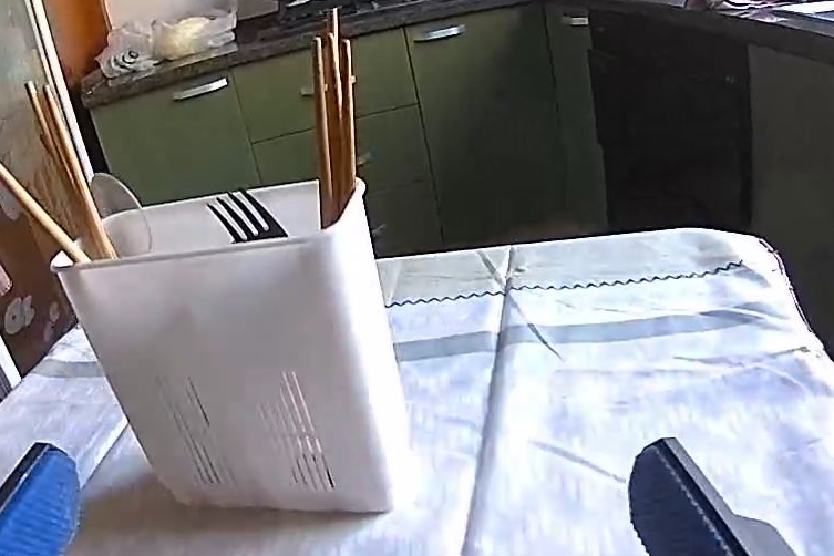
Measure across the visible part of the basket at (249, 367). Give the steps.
Actual size ≈ 16.3 cm
Edge pixels: (202, 200), (261, 505)
Size in the image = √((261 − 202)² + (505 − 200)²) = 311 px
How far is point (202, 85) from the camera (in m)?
1.763
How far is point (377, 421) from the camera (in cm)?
30.6
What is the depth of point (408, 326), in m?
0.493
